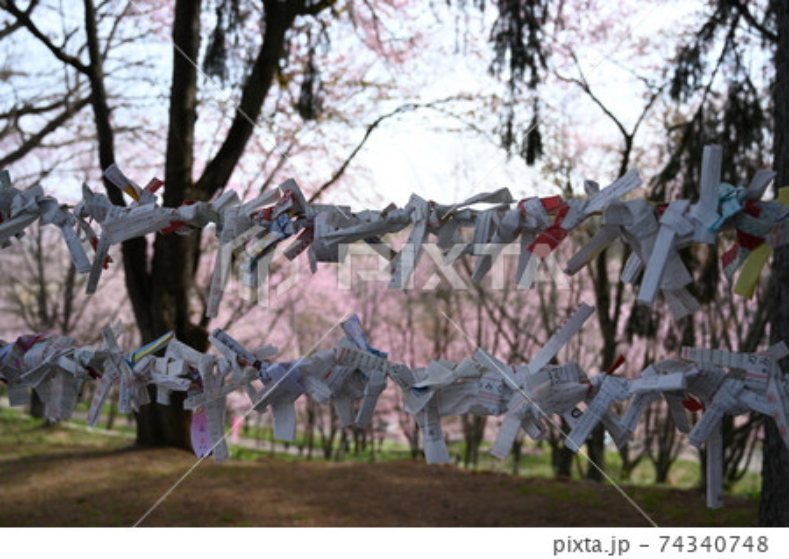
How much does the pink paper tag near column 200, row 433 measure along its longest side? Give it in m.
Approx. 0.06 m.
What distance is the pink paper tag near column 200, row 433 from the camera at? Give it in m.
Approx. 1.53 m.
